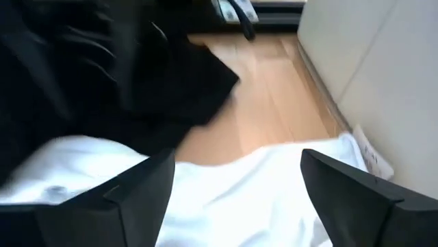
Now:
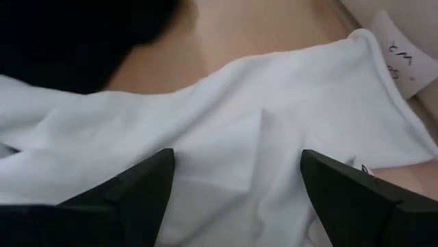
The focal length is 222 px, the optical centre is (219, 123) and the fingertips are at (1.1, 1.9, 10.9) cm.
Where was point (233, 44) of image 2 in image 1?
[261, 133]
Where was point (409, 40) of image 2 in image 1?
[374, 148]
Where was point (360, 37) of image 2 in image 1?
[346, 139]
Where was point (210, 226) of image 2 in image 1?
out of view
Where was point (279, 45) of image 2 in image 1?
[293, 136]
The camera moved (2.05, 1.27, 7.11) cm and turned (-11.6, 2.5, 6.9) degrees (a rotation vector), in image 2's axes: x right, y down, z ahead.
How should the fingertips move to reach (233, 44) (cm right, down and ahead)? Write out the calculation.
Same point in image 1: (261, 133)
Lens distortion: small
With the camera's turn undone = (261, 133) rotated by (11.6, -2.5, -6.9) degrees = (250, 83)
Parallax in y = 83 − 44 = 39 px
Pixels from centre = 83 − 123 = -40 px
Depth = (focal length × move down − pixels from centre × move ahead) ÷ parallax = (222 × 1.27 − (-40) × 7.11) ÷ 39 = (281.94 − (-284.4)) ÷ 39 = 566.34 ÷ 39 = 14.5 cm
Right of the camera = (x − centre x) × depth ÷ focal length = (233 − 219) × 14.5 ÷ 222 = 0.9 cm
Down from the camera = (y − centre y) × depth ÷ focal length = (44 − 123) × 14.5 ÷ 222 = -5.2 cm
From the fingertips = (right, down, depth) − fingertips = (0.9, -5.2, 14.5) − (1.1, 1.9, 10.9) = (-0.2, -7.1, 3.6) cm
Is that point where the fingertips would close? no
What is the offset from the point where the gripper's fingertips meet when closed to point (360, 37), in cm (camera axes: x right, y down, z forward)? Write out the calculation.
Same point in image 1: (346, 139)
Lens distortion: small
With the camera's turn undone = (346, 139) rotated by (11.6, -2.5, -6.9) degrees = (333, 79)
Parallax in y = 79 − 37 = 42 px
Pixels from centre = 79 − 123 = -44 px
Depth = (focal length × move down − pixels from centre × move ahead) ÷ parallax = (222 × 1.27 − (-44) × 7.11) ÷ 42 = (281.94 − (-312.84)) ÷ 42 = 594.78 ÷ 42 = 14.2 cm
Right of the camera = (x − centre x) × depth ÷ focal length = (360 − 219) × 14.2 ÷ 222 = 9.0 cm
Down from the camera = (y − centre y) × depth ÷ focal length = (37 − 123) × 14.2 ÷ 222 = -5.5 cm
From the fingertips = (right, down, depth) − fingertips = (9.0, -5.5, 14.2) − (1.1, 1.9, 10.9) = (7.9, -7.4, 3.3) cm
Is that point where the fingertips would close? no
